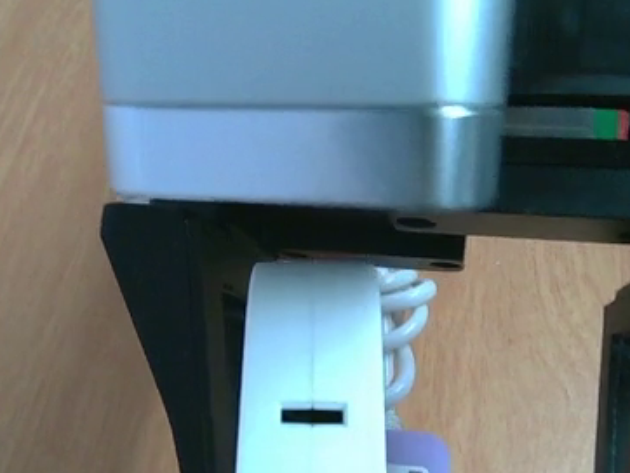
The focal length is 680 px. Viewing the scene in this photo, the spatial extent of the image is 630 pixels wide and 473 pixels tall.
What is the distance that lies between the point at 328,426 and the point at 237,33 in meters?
0.046

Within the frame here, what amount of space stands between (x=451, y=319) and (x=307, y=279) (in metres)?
0.240

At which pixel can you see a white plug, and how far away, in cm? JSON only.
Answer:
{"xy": [312, 463], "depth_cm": 7.9}

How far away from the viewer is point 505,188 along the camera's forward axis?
0.115 m

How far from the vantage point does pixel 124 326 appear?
0.321 meters

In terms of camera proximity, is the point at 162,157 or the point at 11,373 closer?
the point at 162,157

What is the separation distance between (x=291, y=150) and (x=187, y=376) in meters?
0.075

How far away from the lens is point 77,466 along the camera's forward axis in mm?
281

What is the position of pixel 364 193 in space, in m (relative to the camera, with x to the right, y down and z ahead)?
(0.005, -0.004, 0.070)

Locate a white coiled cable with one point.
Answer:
(406,315)

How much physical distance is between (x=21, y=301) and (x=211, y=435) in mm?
233

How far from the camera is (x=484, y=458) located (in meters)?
0.279

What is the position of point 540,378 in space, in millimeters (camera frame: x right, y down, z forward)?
(101, 63, 300)

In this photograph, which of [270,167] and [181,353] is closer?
[270,167]

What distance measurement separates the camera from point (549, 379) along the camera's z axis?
29.9 cm

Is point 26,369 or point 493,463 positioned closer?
point 493,463

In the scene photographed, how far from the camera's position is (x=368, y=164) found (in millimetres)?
68

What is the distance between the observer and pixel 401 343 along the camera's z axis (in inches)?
10.99

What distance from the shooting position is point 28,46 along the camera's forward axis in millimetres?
447
